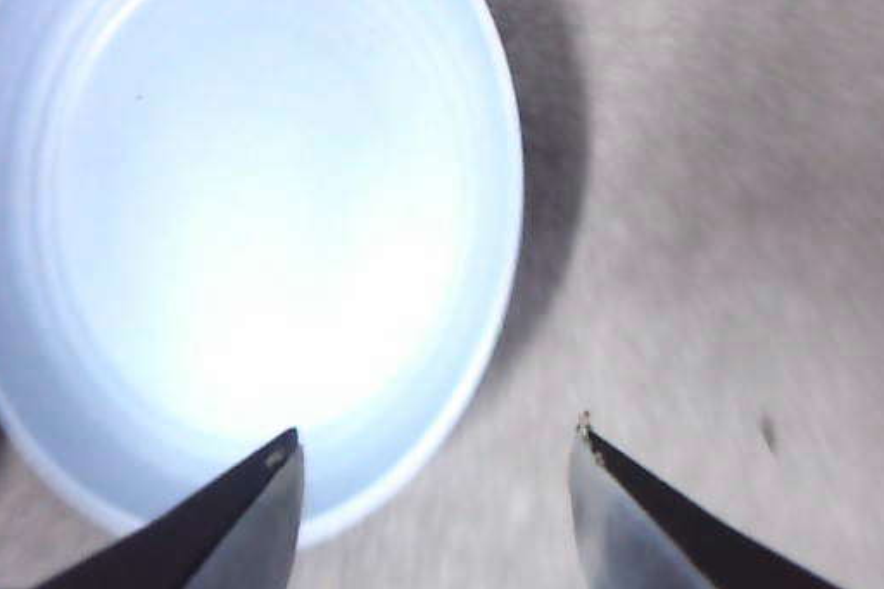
[request] What is the two-direction offset between the gripper axis and the plate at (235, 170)?
[reply] Left: 0.065 m, up: 0.020 m.
[request] Estimate the distance from the camera to the plate.
[reply] Around 0.249 m.
